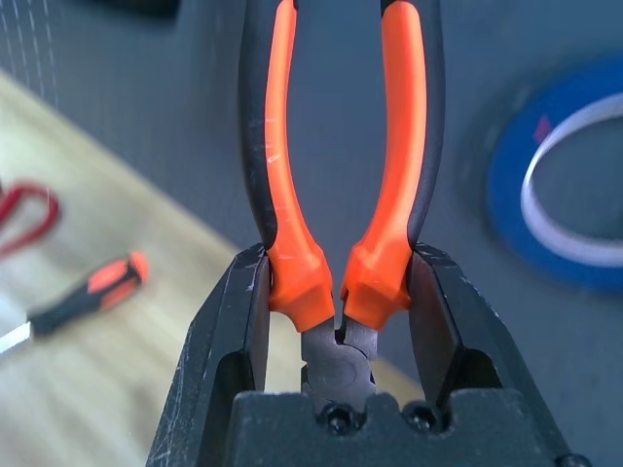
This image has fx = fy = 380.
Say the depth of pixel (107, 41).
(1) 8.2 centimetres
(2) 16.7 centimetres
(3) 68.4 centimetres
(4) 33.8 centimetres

4

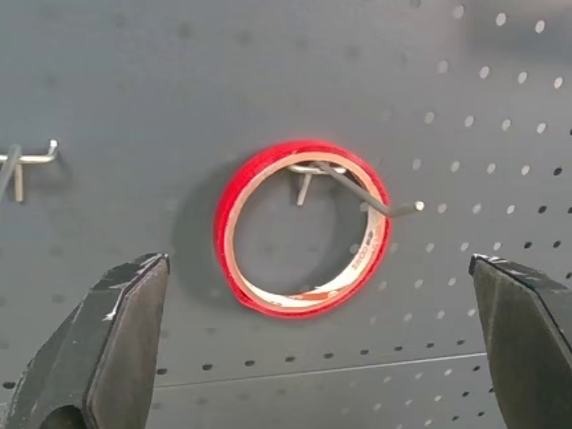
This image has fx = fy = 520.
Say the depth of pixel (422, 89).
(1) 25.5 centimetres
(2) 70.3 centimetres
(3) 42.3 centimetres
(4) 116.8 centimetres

1

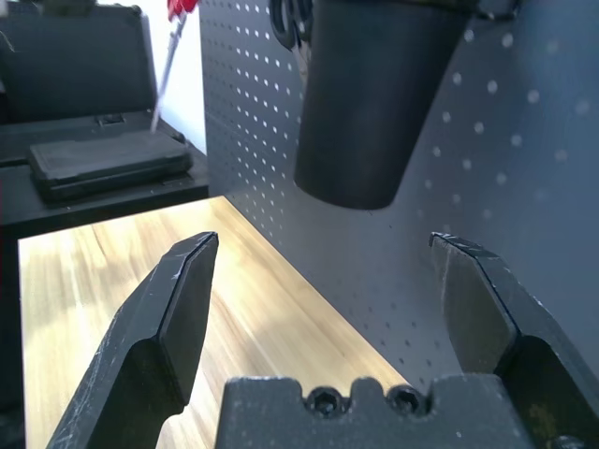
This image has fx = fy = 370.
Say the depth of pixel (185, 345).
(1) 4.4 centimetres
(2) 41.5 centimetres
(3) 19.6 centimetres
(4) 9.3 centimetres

4

